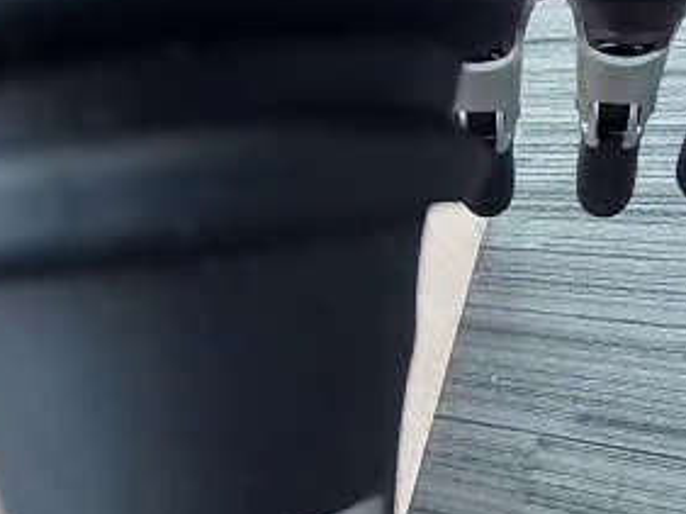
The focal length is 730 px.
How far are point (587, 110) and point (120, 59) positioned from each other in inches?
4.91

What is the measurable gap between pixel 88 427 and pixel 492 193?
0.123 meters

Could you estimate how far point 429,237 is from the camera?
69.9 cm

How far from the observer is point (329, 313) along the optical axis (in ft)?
0.196

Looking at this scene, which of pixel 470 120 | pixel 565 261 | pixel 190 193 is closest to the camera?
pixel 190 193

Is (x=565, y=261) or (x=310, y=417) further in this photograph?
(x=565, y=261)

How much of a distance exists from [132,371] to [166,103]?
19mm

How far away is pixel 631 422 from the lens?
59.7 centimetres

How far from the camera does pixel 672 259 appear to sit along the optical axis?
63.7cm

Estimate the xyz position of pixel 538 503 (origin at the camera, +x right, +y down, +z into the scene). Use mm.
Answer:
(172, 218, 615)

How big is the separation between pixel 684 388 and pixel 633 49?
531mm

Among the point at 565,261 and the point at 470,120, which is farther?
the point at 565,261

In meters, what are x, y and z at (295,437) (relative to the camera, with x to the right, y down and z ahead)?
(-0.004, 0.015, 0.060)

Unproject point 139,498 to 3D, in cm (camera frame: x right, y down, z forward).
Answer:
(-1.5, 1.8, 5.8)

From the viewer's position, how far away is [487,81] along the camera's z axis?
0.130 m

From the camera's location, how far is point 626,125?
0.509 feet

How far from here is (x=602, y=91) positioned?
5.83 inches

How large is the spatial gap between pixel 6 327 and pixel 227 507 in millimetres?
20

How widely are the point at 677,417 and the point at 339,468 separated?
599mm

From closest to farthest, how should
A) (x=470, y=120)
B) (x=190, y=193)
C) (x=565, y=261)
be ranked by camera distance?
(x=190, y=193), (x=470, y=120), (x=565, y=261)

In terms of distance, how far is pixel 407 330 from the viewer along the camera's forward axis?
66mm

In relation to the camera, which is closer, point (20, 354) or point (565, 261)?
point (20, 354)

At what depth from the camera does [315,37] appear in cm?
5.6
